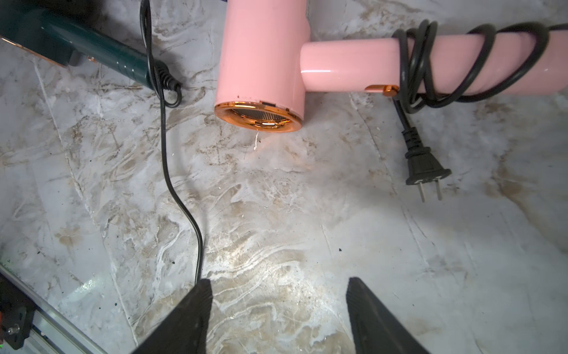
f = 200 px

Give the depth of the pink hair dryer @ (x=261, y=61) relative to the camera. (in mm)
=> 138 millimeters
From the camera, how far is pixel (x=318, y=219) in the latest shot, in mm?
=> 192 millimeters
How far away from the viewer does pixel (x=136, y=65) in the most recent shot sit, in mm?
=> 228 millimeters
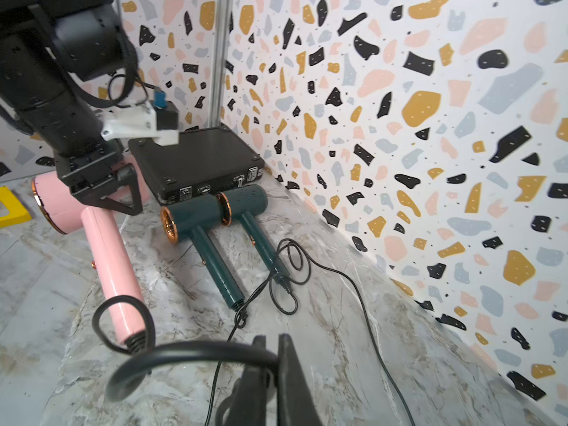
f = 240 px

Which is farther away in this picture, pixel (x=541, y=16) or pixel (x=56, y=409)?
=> Pixel (x=541, y=16)
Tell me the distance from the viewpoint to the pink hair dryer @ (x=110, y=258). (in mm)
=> 264 millimeters
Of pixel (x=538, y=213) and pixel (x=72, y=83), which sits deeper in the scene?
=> Pixel (x=538, y=213)
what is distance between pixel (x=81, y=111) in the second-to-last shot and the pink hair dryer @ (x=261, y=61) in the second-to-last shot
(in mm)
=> 321 millimeters
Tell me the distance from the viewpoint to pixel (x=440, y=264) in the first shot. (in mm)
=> 164 millimeters
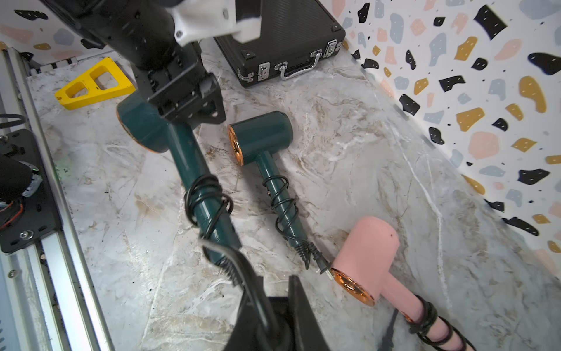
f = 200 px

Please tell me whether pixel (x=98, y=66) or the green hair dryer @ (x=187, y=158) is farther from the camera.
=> Pixel (x=98, y=66)
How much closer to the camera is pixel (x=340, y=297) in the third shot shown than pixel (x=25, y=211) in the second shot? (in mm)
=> 82 millimeters
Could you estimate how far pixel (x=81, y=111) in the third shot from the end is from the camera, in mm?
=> 294 millimeters
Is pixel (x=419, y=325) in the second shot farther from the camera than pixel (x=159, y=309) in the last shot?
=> Yep
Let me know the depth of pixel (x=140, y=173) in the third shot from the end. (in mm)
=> 257 millimeters
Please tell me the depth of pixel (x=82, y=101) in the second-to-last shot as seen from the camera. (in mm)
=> 245 millimeters
